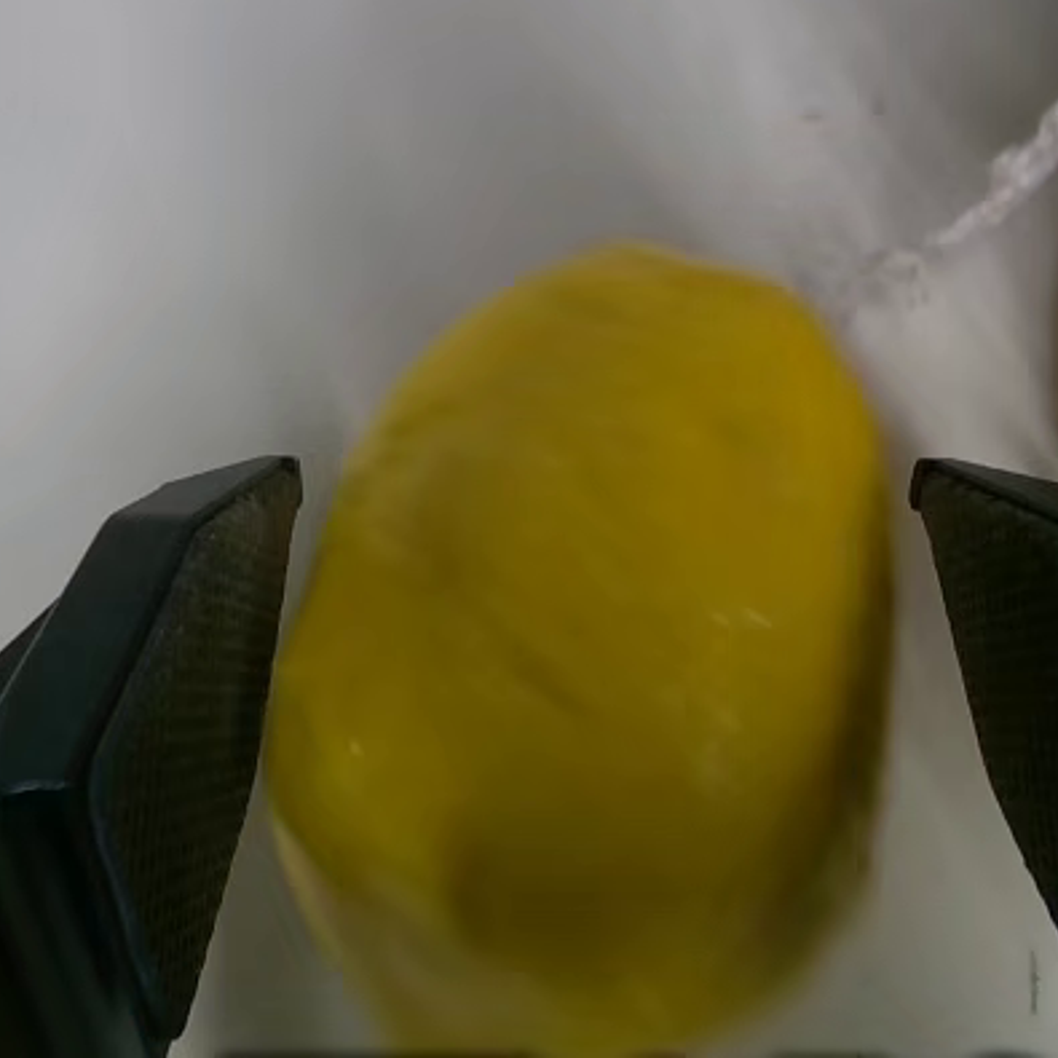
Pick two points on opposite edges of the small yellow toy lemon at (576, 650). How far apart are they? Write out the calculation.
Physical span ≈ 5.0 cm
Endpoints: (289, 628), (890, 675)
Span in pixels = √((890 − 289)² + (675 − 628)²) = 603 px
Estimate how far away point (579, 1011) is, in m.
0.070
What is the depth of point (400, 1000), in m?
0.077
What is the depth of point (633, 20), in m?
0.168
